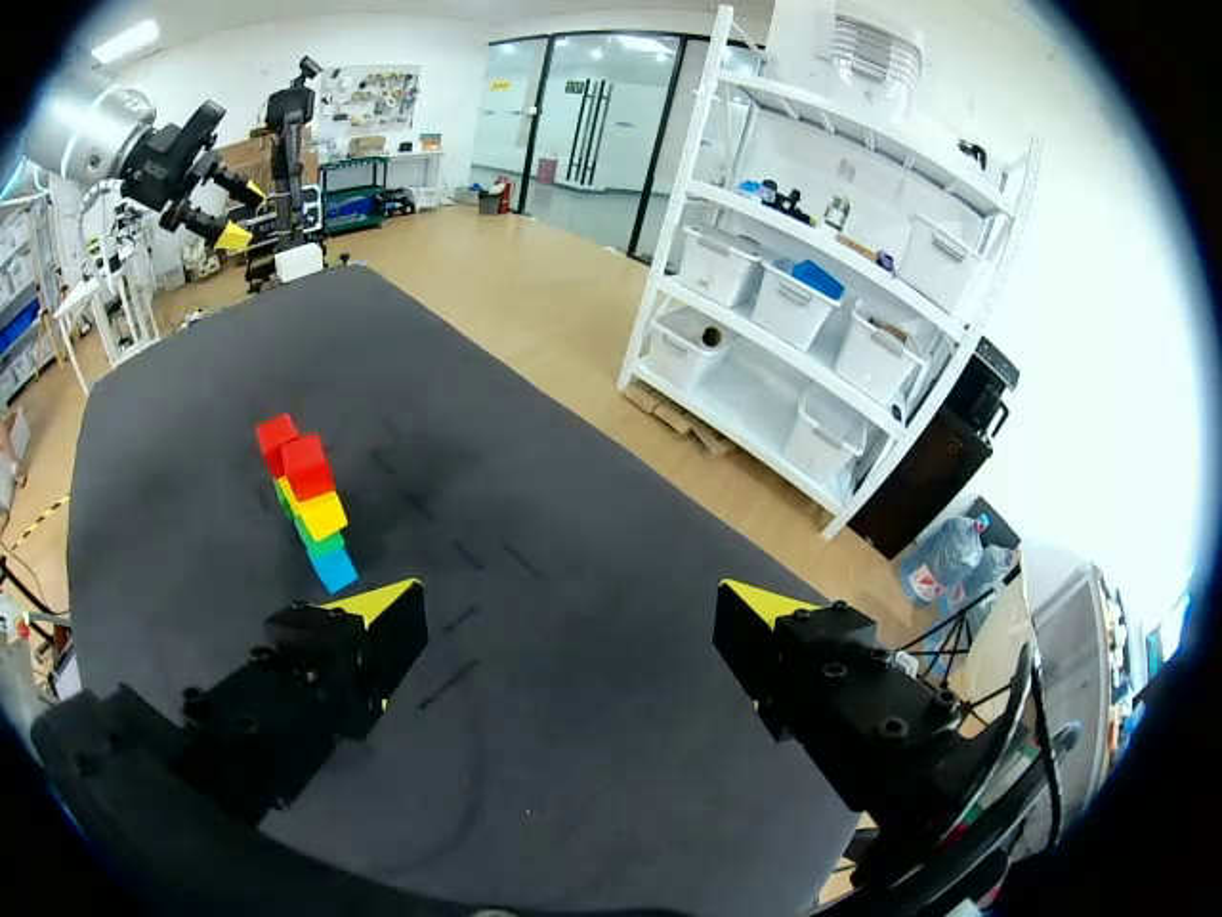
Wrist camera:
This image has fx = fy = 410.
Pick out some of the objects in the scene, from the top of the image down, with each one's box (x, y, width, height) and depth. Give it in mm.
white metal shelf: [687, 181, 279, 163], 926 mm
white plastic bin: [678, 225, 84, 83], 1244 mm
white plastic bin: [752, 262, 88, 90], 1147 mm
white metal shelf: [659, 277, 244, 160], 1170 mm
white plastic bin: [643, 308, 90, 82], 1466 mm
white plastic bin: [834, 309, 90, 98], 1039 mm
white metal shelf: [630, 361, 218, 153], 1602 mm
white plastic bin: [783, 386, 84, 95], 1261 mm
red cube: [256, 413, 42, 65], 226 mm
red cube: [281, 434, 53, 68], 217 mm
yellow cube: [294, 491, 54, 50], 233 mm
blue cube: [309, 548, 48, 46], 262 mm

